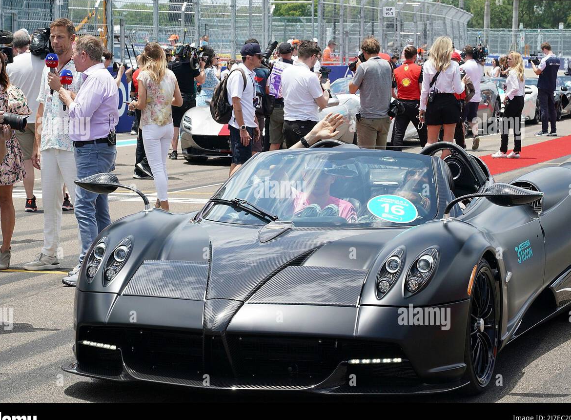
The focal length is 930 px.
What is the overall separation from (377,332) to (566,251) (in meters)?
2.33

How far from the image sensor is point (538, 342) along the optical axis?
18.7 ft

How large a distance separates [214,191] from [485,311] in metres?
8.41

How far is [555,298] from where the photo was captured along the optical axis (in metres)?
5.76

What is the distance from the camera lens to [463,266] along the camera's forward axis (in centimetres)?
443

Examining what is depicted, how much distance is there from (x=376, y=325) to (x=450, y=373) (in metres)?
0.44

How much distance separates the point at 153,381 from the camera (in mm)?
4205

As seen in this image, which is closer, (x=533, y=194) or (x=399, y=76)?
(x=533, y=194)

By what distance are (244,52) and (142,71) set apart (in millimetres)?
1574

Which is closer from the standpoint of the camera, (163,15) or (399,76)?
(399,76)

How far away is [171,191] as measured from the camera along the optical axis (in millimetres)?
12820

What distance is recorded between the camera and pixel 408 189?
5.36 m

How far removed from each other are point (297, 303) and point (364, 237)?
776mm

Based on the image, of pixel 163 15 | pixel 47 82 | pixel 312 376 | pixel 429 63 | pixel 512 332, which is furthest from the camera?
pixel 163 15

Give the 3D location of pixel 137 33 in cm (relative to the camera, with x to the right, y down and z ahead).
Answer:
(-350, -417, 2192)

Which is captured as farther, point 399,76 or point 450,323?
point 399,76

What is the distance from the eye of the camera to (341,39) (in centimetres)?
2845

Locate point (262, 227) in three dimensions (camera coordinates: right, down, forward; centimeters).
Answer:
(-13, 10, 512)

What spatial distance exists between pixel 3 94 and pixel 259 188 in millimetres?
3690

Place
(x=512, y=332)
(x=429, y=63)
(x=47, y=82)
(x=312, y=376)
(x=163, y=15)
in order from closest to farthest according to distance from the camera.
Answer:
(x=312, y=376)
(x=512, y=332)
(x=47, y=82)
(x=429, y=63)
(x=163, y=15)

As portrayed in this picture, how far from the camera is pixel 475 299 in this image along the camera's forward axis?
4539 mm

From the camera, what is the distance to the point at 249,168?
582cm

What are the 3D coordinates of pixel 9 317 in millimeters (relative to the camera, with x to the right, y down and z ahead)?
(-1890, 737, 6338)
